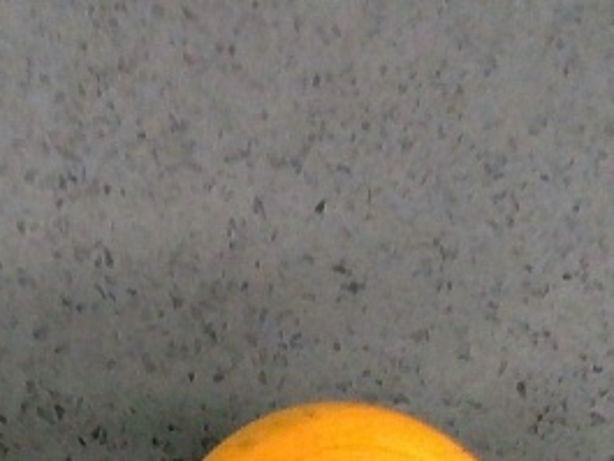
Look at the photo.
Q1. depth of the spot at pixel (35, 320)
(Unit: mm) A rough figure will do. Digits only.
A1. 158

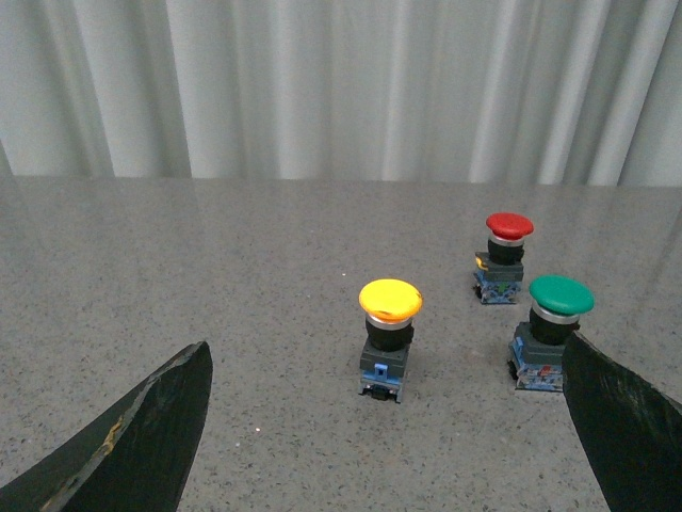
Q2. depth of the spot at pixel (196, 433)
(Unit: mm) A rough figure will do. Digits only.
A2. 91

